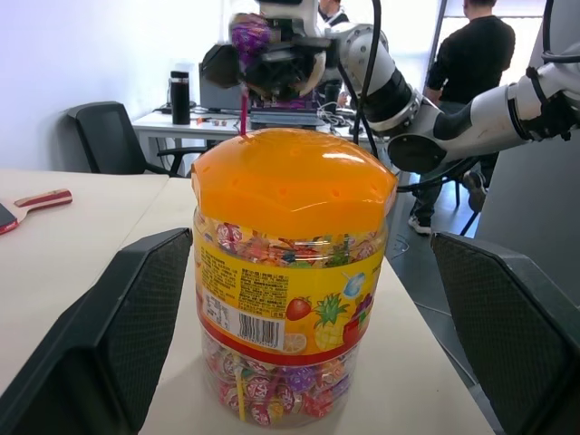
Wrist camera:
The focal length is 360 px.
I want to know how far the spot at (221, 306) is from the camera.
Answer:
It's roughly 21.0 cm from the lens.
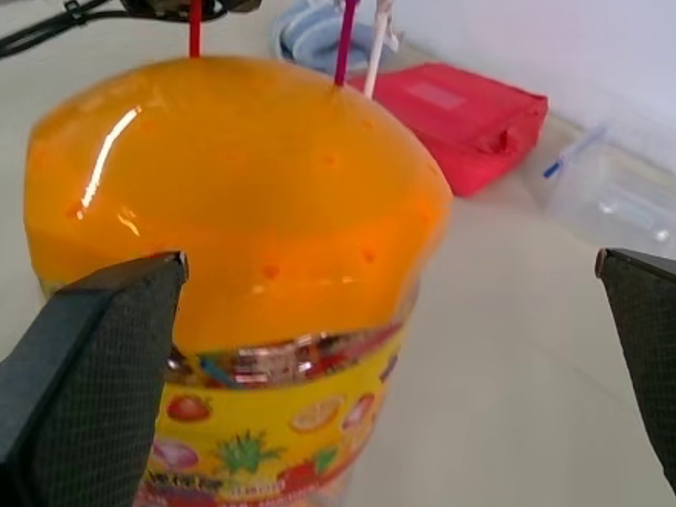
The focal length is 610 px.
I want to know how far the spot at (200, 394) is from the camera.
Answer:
It's roughly 18.2 cm from the lens.
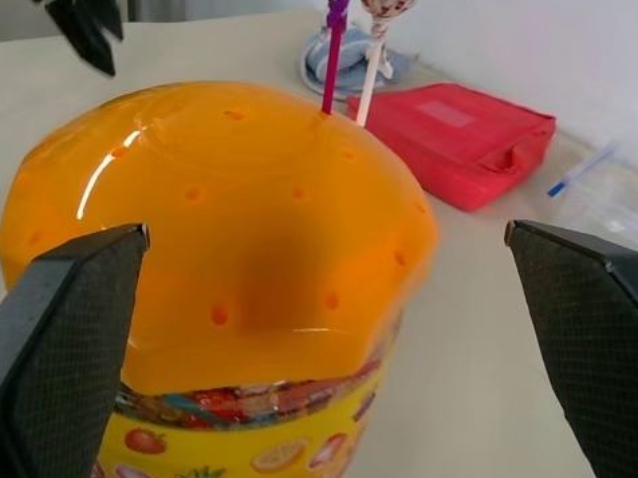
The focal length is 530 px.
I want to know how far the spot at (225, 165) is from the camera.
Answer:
It's roughly 15.2 cm from the lens.
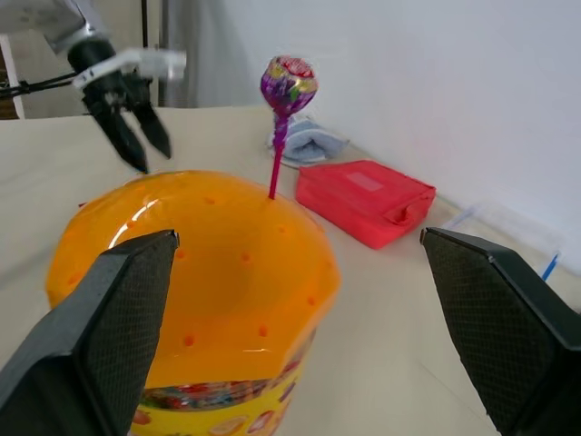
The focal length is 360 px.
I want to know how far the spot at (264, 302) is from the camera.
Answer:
It's roughly 14.9 cm from the lens.
